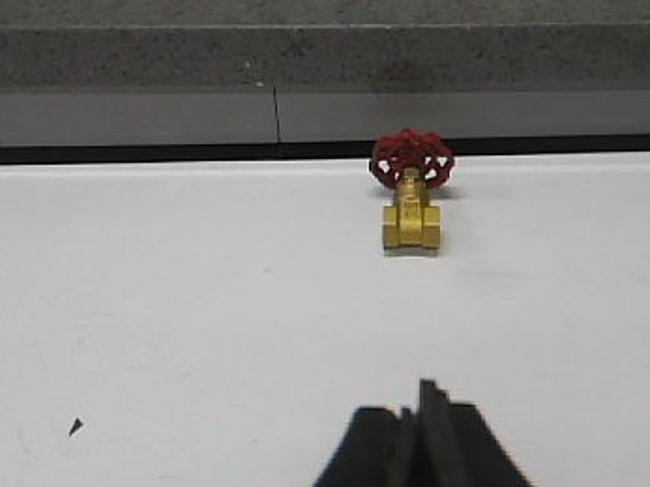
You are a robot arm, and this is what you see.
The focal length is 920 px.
The distance from the camera to pixel (493, 319) is 49 centimeters.
The camera is separated from pixel (392, 154) by 57 centimeters.
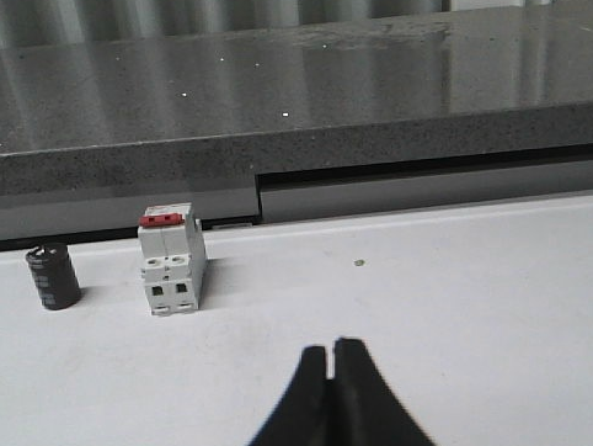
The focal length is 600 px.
The distance from the camera to pixel (455, 15) is 101 centimeters.
The camera is separated from pixel (19, 441) by 37 centimeters.
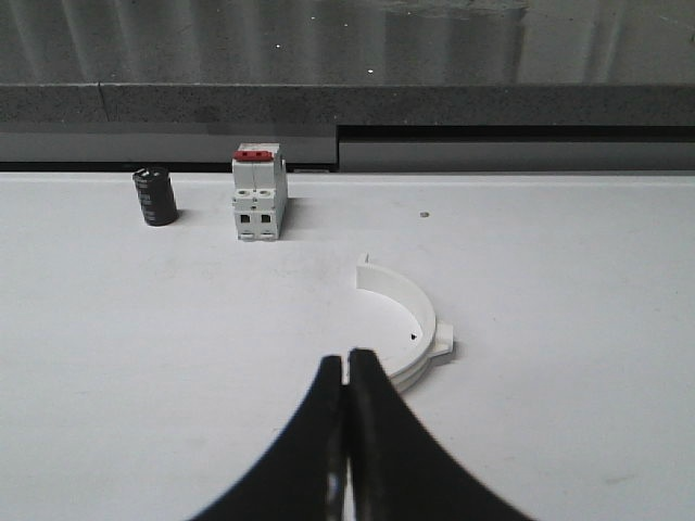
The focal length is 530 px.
The distance from the camera to pixel (54, 127) is 58 centimeters.
The camera is separated from pixel (481, 191) by 53 centimeters.
